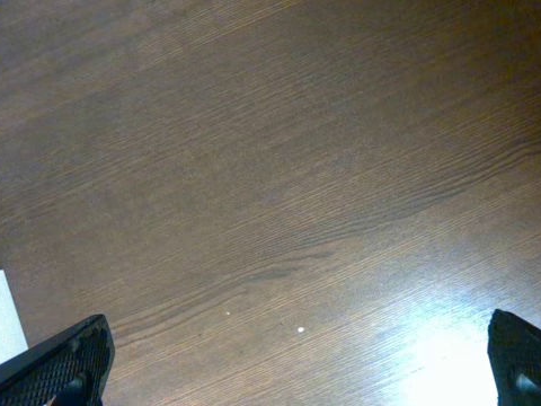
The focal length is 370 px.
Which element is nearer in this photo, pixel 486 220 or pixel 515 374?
pixel 515 374

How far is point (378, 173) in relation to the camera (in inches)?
15.78

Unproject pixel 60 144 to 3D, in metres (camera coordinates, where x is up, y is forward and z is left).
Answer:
(0.065, 0.415, 0.233)

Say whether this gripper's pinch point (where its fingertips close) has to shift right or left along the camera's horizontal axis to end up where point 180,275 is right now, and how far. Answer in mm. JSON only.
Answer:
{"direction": "left", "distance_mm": 100}

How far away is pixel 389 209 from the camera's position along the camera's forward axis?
39.7 cm

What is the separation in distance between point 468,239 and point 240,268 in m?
0.252

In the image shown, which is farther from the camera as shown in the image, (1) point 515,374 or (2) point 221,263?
(2) point 221,263

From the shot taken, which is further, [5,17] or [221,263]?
[5,17]

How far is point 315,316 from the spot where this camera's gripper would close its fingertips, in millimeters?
312

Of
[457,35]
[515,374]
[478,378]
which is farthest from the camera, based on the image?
[457,35]

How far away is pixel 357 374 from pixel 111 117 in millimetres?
390

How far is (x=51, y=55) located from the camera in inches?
16.70

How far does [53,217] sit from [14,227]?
0.044m

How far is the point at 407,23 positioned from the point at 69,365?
1.518ft

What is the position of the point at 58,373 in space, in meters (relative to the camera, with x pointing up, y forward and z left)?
(-0.032, 0.070, 0.040)

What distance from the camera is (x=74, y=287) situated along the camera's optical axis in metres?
0.402

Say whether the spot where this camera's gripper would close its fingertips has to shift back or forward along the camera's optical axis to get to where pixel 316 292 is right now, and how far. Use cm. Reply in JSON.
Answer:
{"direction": "forward", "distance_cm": 29.8}

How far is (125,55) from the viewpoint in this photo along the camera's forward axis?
42.1cm

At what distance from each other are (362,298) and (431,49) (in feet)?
0.965

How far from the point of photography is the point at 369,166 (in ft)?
1.318

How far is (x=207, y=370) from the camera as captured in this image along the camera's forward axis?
39.0 centimetres

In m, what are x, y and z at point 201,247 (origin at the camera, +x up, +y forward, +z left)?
(-0.048, 0.401, 0.074)

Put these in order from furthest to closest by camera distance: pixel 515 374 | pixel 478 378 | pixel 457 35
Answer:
pixel 457 35, pixel 478 378, pixel 515 374

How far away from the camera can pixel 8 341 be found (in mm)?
377

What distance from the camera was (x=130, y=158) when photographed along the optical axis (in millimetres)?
411

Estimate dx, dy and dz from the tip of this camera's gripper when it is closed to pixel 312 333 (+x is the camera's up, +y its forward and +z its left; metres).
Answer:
(-0.105, 0.295, -0.041)

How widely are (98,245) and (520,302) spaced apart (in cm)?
46.4
